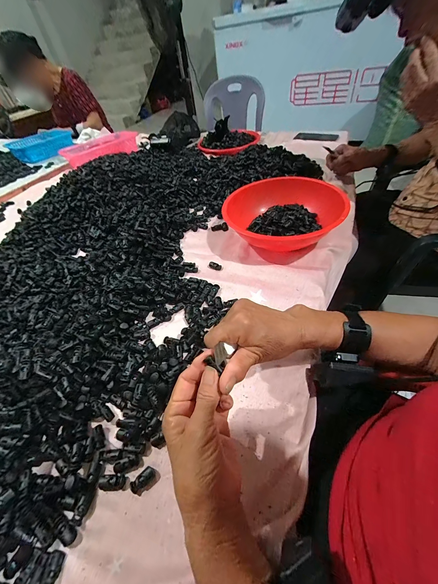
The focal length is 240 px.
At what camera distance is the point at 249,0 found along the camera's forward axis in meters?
1.70

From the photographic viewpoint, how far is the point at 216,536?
18.6 cm

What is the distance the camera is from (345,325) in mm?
297

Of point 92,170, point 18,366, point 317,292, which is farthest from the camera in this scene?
point 92,170

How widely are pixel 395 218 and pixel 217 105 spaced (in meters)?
1.17

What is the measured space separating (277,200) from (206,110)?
3.916 ft

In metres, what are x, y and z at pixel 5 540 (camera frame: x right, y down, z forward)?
(-0.214, 0.250, 0.241)

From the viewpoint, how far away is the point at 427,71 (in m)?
0.42

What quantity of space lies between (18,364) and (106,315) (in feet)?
0.42

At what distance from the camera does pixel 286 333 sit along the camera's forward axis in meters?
0.28

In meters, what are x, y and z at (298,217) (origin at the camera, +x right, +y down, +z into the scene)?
(0.172, -0.163, 0.523)

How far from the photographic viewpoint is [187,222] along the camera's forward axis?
62.0 centimetres

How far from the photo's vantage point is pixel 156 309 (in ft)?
1.45

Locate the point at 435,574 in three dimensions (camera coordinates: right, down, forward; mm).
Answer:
(151, 198, 168)

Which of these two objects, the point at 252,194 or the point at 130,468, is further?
the point at 252,194

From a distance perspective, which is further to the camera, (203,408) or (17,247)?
(17,247)

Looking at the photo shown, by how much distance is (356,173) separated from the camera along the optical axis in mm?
685

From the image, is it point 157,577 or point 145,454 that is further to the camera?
point 145,454

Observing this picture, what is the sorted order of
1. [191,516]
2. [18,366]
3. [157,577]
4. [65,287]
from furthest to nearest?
1. [65,287]
2. [18,366]
3. [157,577]
4. [191,516]

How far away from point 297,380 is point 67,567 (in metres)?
0.31

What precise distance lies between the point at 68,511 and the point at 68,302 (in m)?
0.32

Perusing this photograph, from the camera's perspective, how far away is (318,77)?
1525 mm

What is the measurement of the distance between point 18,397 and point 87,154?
993 millimetres
